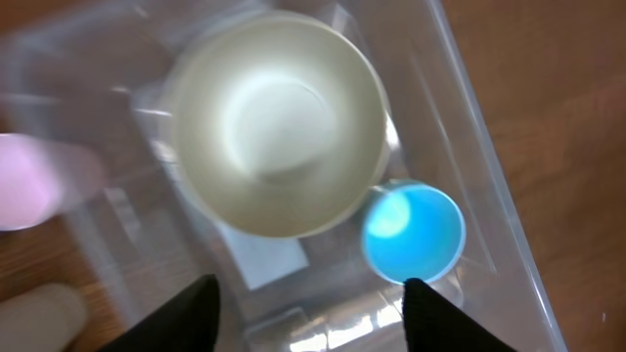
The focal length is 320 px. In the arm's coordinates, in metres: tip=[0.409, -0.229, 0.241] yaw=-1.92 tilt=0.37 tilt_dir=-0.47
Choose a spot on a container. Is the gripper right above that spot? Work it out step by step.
Container: at (88, 63)
Going straight down, the gripper lands at: (303, 194)
Offset right in the image ≈ -0.221 m
Offset up in the image ≈ 0.128 m
Image right, in the arm's axes = (cos(yaw), sin(yaw)) = (cos(-1.92), sin(-1.92)) = (-0.342, -0.940)
Image up, in the arm's axes = (-sin(yaw), cos(yaw)) = (0.940, -0.342)
Move = offset right * image right + offset up * image up = -0.221 * (-0.342, -0.940) + 0.128 * (0.940, -0.342) = (0.196, 0.164) m
Goal = tip + move = (0.409, -0.229) + (0.196, 0.164) = (0.605, -0.065) m
Length of the move = sqrt(0.196^2 + 0.164^2) = 0.256 m
Lined up (within 0.02 m)? 0.256 >= 0.02, so no
